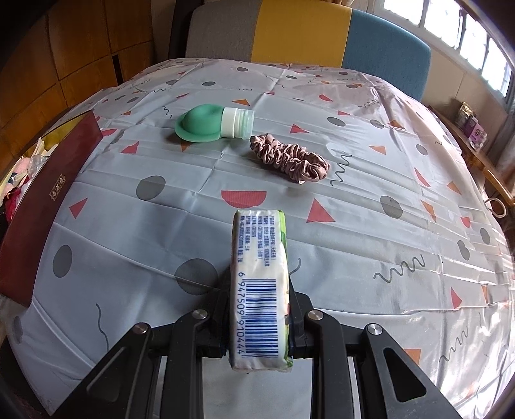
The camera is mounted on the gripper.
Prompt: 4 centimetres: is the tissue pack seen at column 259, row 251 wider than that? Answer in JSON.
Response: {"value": false}

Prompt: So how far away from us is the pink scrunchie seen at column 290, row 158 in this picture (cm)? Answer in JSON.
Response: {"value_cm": 18.1}

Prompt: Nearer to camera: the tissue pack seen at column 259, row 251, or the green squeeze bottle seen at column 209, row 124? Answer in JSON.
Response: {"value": "tissue pack"}

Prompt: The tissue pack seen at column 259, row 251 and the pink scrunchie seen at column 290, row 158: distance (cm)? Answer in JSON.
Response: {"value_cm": 12.5}

